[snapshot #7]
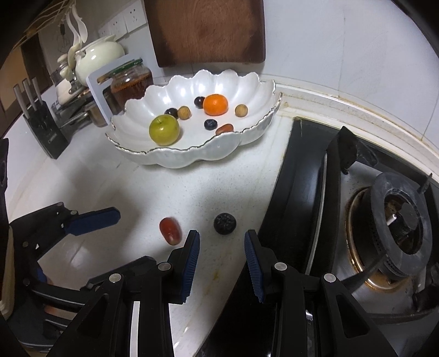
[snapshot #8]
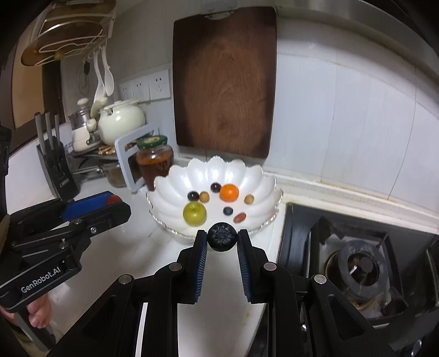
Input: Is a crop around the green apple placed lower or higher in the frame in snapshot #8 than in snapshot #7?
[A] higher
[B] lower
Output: [B]
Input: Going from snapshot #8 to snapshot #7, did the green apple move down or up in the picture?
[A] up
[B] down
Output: [A]
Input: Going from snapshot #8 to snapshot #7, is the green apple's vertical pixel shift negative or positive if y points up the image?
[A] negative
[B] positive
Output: [B]
